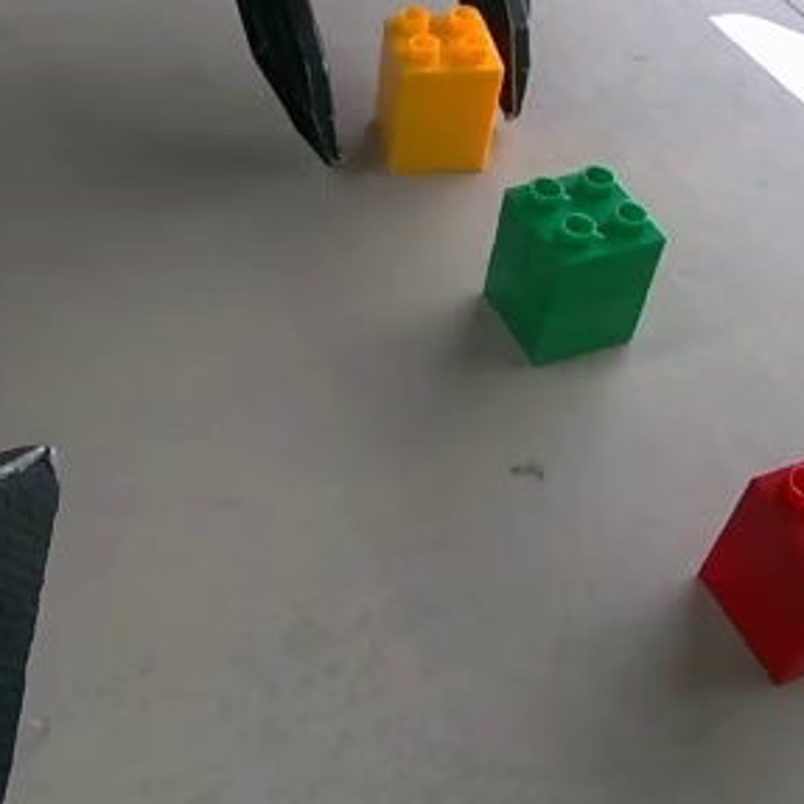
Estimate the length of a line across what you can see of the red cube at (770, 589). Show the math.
Actual size: about 4.3 cm
Edges: (754, 478), (784, 683)
Size in the image = sqrt((784 - 754)^2 + (683 - 478)^2) = 207 px
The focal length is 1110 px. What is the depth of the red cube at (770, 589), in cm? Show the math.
Depth = focal length * actual size / size in the image = 1110 * 4.3 / 207 = 23.1 cm
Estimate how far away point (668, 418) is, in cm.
27.3
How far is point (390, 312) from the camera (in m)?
0.29
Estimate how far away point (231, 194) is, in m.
0.32
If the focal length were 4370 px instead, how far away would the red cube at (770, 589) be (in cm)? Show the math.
Depth = focal length * actual size / size in the image = 4370 * 4.3 / 207 = 90.8 cm
